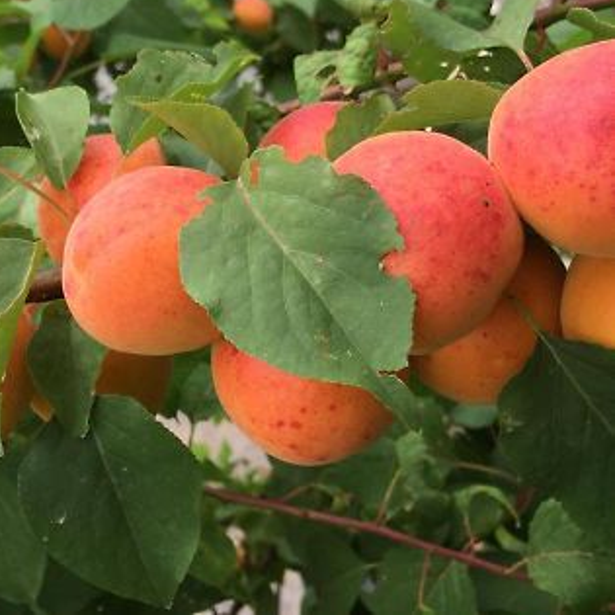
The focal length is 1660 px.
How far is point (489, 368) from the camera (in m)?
0.42
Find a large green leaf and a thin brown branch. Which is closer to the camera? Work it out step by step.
Large green leaf: at (301, 270), depth ≈ 38.7 cm
Thin brown branch: at (368, 530), depth ≈ 61.3 cm
Depths: 38.7 < 61.3
Closer to the camera: large green leaf
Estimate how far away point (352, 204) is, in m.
0.39
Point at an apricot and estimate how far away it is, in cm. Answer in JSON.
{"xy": [442, 227], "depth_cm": 38.5}
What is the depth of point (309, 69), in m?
0.49
